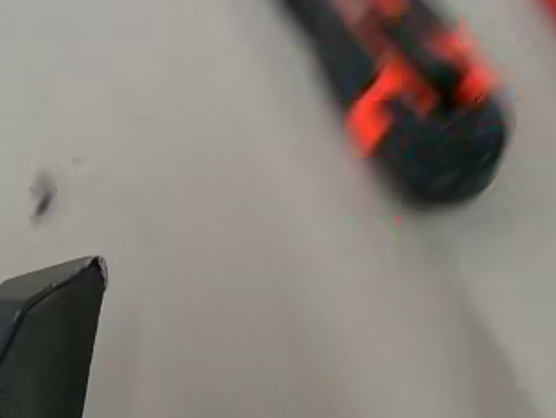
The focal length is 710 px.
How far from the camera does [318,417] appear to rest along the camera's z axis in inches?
5.08

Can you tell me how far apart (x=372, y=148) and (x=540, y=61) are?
0.06 m

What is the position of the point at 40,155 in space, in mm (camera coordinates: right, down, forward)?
(-54, -12, 164)

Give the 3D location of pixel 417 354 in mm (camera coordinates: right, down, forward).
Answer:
(27, 29, 137)

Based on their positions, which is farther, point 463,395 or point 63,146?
point 63,146

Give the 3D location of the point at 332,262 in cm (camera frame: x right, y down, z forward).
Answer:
(1.1, 1.1, 14.8)

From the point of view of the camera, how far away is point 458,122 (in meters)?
0.15

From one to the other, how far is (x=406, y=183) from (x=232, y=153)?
4.0 centimetres

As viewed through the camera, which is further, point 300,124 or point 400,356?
point 300,124

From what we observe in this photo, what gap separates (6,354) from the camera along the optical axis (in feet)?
0.23

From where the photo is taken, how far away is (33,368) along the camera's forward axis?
7.4 centimetres

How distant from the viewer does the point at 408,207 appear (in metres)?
0.16

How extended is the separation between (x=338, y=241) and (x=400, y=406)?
38 mm

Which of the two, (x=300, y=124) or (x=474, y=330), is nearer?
(x=474, y=330)

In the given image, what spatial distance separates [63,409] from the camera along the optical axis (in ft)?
0.27

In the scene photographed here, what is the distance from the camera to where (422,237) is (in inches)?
5.98

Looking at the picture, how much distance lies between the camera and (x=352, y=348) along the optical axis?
0.14 meters

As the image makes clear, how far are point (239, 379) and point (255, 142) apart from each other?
0.06 metres

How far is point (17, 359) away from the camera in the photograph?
2.76 inches

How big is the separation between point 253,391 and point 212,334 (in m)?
0.01

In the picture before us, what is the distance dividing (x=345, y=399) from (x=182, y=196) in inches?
2.25
